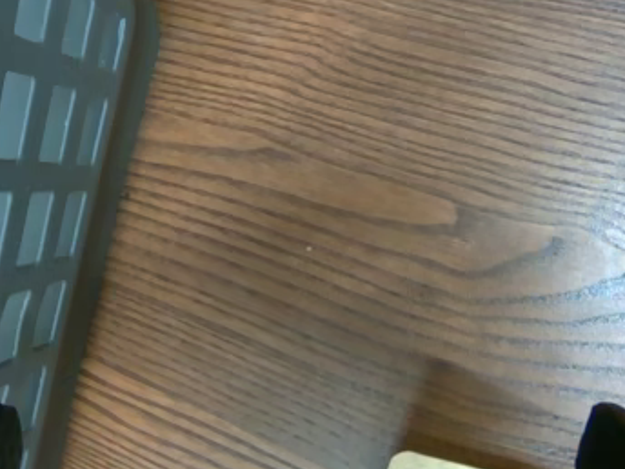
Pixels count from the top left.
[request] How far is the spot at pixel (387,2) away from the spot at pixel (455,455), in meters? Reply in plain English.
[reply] The spot at pixel (455,455) lies at a distance from the spot at pixel (387,2) of about 0.184 meters.
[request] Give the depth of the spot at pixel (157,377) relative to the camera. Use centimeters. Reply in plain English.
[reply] Relative to the camera, the spot at pixel (157,377) sits at a depth of 27.2 centimeters.
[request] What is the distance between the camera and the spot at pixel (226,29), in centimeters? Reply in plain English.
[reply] Along the camera's viewing axis, the spot at pixel (226,29) is 25.7 centimeters out.
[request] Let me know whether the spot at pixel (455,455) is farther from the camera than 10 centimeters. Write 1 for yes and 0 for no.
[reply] 1
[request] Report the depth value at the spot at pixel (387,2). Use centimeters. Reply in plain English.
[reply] The distance from the camera to the spot at pixel (387,2) is 23.9 centimeters.
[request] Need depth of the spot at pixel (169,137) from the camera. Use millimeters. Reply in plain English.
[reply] The distance from the camera to the spot at pixel (169,137) is 266 millimeters.
